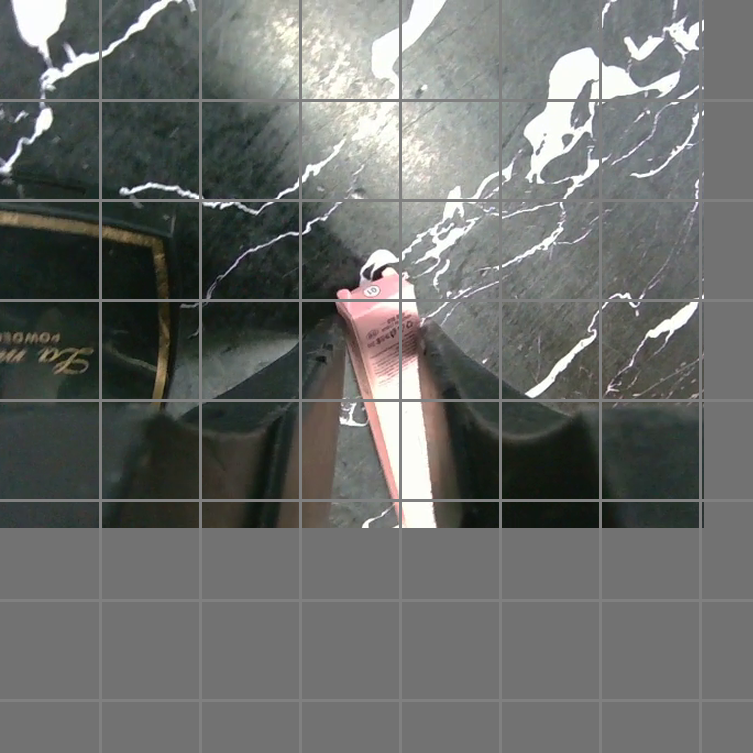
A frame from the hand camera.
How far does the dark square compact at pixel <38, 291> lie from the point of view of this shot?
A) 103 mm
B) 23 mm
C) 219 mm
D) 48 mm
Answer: A
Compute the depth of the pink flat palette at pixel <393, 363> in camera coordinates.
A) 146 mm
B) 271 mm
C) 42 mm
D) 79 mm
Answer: A
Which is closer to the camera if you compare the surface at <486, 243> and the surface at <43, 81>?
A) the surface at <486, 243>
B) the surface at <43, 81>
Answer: B
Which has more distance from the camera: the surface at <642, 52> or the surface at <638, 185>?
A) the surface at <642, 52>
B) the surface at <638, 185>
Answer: B
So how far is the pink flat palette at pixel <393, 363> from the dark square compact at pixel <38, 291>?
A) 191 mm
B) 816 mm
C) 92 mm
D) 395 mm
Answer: C
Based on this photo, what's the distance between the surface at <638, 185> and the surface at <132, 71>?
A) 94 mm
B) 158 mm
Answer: B
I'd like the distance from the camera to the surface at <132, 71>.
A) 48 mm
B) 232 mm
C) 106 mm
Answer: C
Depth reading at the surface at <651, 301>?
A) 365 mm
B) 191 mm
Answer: B
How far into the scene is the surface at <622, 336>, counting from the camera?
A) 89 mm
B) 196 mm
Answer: B
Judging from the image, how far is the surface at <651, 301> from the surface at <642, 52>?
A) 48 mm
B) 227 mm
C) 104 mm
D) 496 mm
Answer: C
